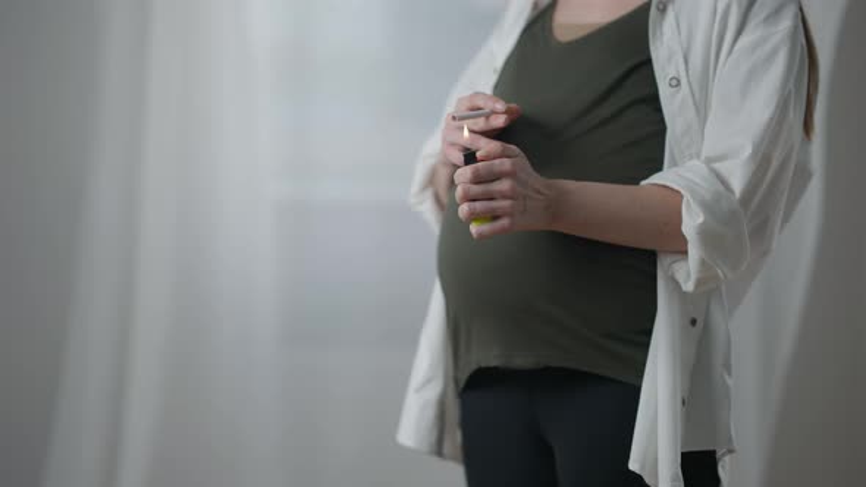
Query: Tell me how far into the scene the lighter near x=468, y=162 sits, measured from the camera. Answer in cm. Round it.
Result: 152 centimetres
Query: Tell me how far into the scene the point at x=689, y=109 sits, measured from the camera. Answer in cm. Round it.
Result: 156 centimetres
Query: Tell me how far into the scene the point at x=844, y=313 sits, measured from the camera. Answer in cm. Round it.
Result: 215 centimetres
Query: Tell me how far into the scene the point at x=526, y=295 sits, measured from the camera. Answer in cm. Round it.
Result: 157 centimetres
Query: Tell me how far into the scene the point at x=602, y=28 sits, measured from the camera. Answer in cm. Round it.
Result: 162 centimetres
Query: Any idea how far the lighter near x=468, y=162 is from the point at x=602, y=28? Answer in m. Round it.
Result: 0.25 metres
